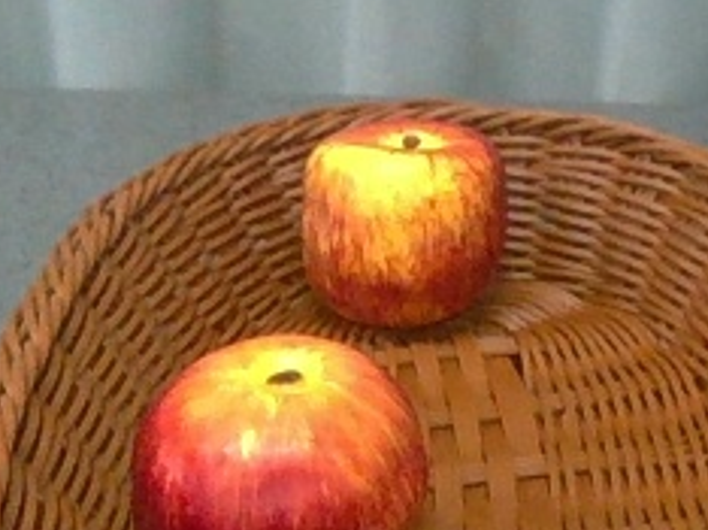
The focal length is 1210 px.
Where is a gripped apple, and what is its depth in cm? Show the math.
Position in the image: (282, 446)
Opposite edges: (133, 508), (426, 492)
Size in pixels = √((426 - 133)² + (508 - 492)²) = 293 px
Real size ≈ 6.5 cm
Distance = focal length × real size / size in pixels = 1210 × 6.5 / 293 = 26.8 cm
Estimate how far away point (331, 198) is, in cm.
38.3
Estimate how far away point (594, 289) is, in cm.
43.6
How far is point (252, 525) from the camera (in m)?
0.253
